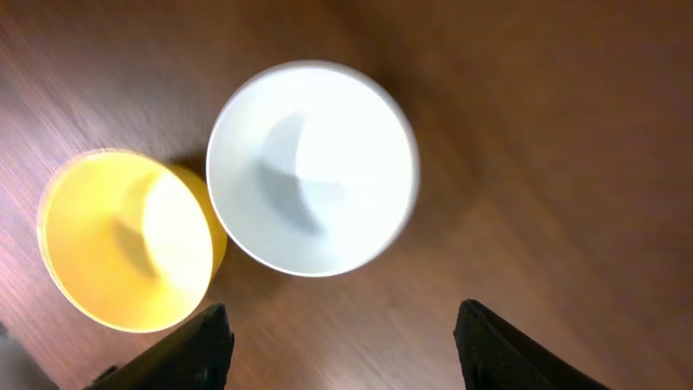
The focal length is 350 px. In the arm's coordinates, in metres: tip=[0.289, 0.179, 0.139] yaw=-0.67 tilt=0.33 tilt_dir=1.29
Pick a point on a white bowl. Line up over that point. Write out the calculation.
White bowl: at (314, 157)
Spot straight below the gripper: (373, 221)
Error right in the image ≈ -0.042 m
Error up in the image ≈ 0.037 m
Image right, in the arm's axes = (cos(yaw), sin(yaw)) = (cos(-0.67), sin(-0.67)) = (0.784, -0.621)
Image up, in the arm's axes = (-sin(yaw), cos(yaw)) = (0.621, 0.784)
Move = error right * image right + error up * image up = -0.042 * (0.784, -0.621) + 0.037 * (0.621, 0.784) = (-0.010, 0.055) m
New position = tip + move = (0.289, 0.179) + (-0.010, 0.055) = (0.279, 0.234) m
Length of the move = sqrt((-0.010)^2 + 0.055^2) = 0.056 m
Lined up already (within 0.02 m)? 0.056 >= 0.02, so no
